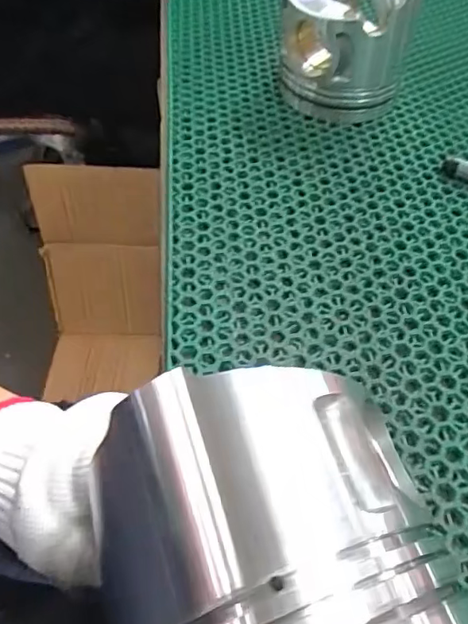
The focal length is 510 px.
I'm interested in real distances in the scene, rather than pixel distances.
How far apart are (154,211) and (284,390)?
0.797 m

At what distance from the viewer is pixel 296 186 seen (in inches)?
14.57

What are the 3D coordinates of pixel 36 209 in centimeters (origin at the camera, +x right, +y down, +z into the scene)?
(-34.3, -18.4, 94.3)

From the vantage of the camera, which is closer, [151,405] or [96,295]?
[151,405]

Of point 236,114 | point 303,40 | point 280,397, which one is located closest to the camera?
point 280,397

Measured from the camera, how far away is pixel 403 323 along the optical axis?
0.988ft

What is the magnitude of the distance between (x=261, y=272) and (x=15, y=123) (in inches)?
30.26

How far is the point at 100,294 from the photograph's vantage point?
1.046 metres

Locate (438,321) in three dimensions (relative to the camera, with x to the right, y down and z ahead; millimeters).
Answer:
(127, 6, 300)

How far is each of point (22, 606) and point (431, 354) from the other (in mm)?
319

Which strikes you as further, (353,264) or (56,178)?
(56,178)

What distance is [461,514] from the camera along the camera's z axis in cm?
24.0

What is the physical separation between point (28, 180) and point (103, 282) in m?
0.229

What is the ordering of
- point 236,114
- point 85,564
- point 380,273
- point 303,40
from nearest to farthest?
point 85,564, point 380,273, point 303,40, point 236,114

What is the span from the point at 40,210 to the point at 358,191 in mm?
728

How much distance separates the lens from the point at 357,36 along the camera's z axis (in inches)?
13.84

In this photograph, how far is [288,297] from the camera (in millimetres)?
317

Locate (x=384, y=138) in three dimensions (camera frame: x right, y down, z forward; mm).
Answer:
(124, -143, 398)

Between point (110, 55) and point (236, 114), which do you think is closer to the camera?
point (236, 114)

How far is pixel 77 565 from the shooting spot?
0.667 ft

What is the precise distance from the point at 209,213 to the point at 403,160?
6.33 inches

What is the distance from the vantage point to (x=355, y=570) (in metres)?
0.131

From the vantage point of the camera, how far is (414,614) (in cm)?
12.8
